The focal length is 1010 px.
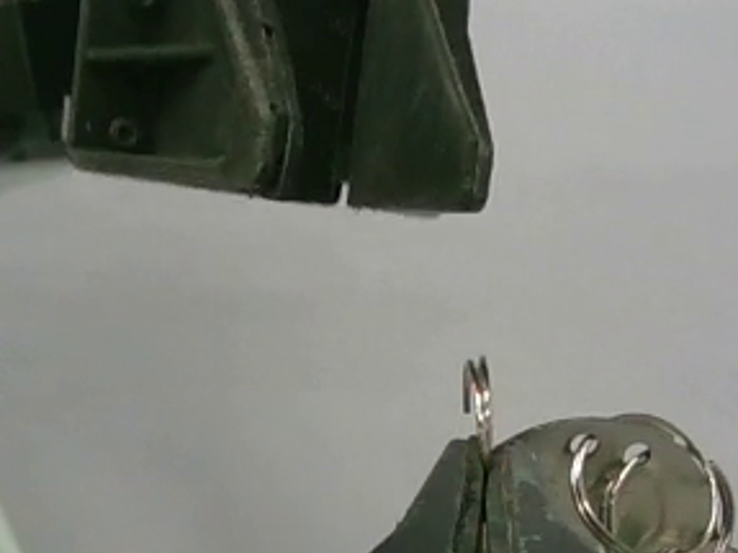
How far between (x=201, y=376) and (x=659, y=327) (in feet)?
1.25

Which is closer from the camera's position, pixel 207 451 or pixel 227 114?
pixel 227 114

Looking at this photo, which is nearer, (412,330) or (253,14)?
(253,14)

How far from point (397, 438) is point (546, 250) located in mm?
197

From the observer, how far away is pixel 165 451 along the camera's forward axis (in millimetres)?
803

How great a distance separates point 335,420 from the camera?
818 mm

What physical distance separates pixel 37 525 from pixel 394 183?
680mm

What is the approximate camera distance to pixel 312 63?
0.804ft

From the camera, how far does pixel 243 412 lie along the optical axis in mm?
804

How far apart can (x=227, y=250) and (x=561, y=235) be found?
0.26 m

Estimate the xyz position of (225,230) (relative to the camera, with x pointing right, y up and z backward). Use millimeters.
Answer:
(-104, 33, -766)

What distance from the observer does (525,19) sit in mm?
758

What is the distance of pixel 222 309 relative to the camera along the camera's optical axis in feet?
2.56

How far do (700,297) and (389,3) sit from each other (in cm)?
67.9

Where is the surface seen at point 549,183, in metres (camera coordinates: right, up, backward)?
(0.143, 0.073, -0.794)

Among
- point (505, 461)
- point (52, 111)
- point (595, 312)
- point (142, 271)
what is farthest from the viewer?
point (595, 312)

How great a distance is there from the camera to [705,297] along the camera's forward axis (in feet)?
2.76

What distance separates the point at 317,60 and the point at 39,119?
14.0cm

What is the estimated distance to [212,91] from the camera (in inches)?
7.71

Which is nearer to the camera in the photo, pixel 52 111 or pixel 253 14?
pixel 253 14

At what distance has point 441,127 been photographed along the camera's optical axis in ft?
0.63

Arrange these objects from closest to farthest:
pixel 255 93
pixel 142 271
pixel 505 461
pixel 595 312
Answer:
pixel 505 461, pixel 255 93, pixel 142 271, pixel 595 312

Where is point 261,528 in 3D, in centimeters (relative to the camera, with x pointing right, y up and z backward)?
(-8.7, -20.7, -83.2)
